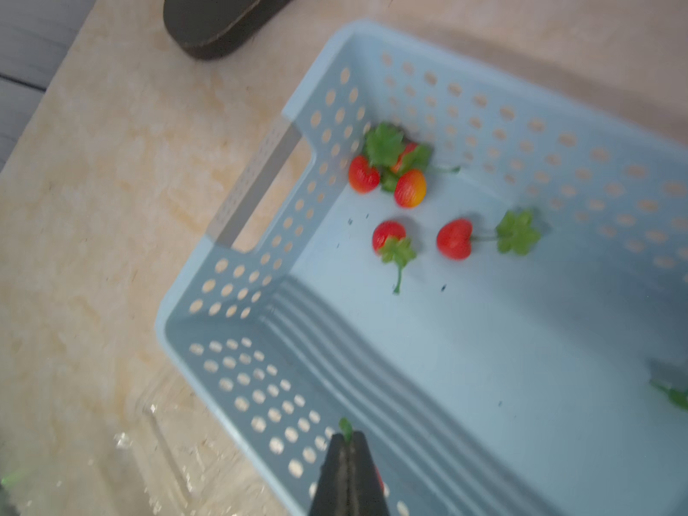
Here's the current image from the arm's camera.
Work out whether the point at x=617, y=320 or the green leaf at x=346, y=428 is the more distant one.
The point at x=617, y=320.

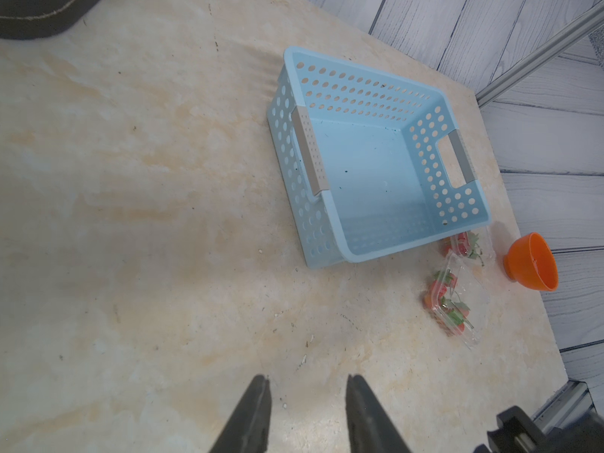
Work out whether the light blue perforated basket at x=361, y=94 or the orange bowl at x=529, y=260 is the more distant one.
The orange bowl.

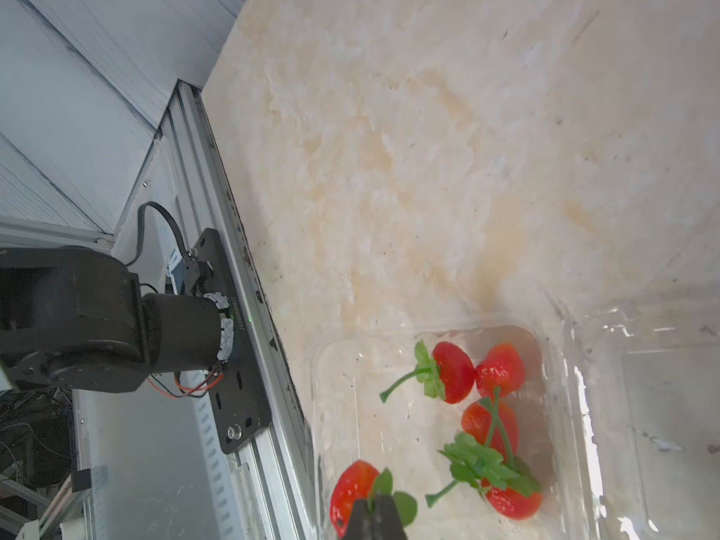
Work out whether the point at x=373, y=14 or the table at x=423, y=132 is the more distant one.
The point at x=373, y=14.

